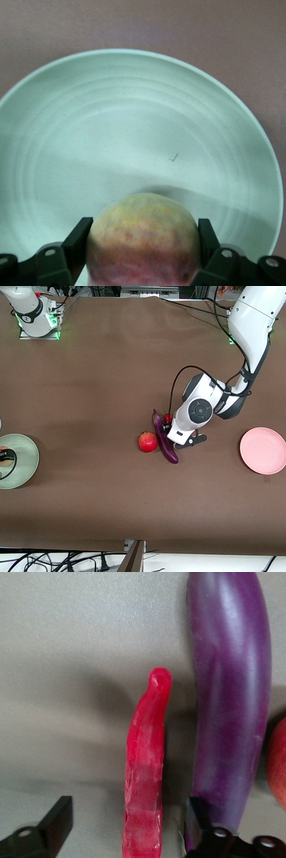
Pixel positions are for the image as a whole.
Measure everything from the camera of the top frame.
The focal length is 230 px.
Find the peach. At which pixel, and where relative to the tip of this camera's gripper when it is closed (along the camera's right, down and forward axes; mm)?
[143, 239], offset (-3, -9, -41)

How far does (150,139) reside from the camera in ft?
0.575

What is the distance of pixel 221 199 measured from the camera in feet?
0.580

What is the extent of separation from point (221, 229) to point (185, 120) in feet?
0.305

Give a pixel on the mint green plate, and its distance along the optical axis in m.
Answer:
(60, 149), 0.185 m

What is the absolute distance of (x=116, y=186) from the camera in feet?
0.616

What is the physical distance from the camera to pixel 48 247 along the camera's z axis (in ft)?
0.395

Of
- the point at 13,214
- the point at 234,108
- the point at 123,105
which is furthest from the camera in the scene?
the point at 13,214

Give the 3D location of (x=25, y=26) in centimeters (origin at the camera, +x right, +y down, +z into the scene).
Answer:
(-8.4, -8.4, 17.2)

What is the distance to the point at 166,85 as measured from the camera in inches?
6.26

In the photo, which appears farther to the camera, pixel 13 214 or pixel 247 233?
pixel 13 214

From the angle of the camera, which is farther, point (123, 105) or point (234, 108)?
point (123, 105)

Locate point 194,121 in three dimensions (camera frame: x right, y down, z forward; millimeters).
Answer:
(37, -15, 166)

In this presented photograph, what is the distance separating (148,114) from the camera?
17.0cm

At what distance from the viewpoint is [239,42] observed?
15.5 cm

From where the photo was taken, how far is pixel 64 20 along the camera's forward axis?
6.61 inches

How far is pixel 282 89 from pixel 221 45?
0.055 m

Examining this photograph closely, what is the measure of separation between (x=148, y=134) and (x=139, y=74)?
0.143 feet

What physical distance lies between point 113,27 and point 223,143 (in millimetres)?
115
